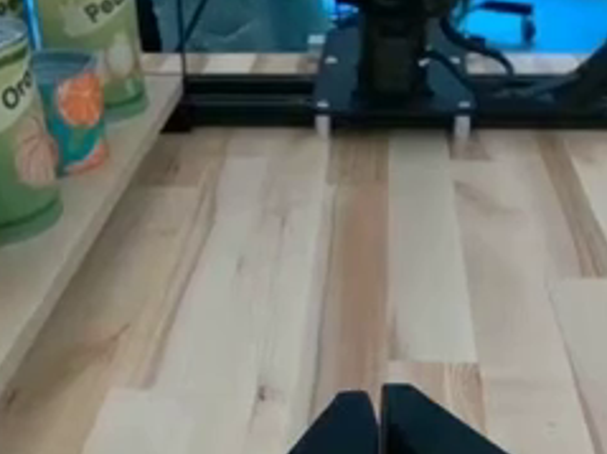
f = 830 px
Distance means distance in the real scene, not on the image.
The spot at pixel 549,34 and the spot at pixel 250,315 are 291.9 cm apart.
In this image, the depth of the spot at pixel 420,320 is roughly 43.2 cm.
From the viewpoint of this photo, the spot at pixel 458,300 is 44.8 cm away.
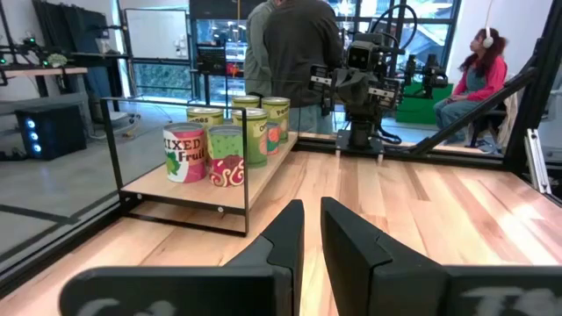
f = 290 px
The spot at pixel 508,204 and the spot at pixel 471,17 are 415.5 cm apart.
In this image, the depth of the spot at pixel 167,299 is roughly 3.7 cm.
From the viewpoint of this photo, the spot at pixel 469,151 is 77.5 cm away.
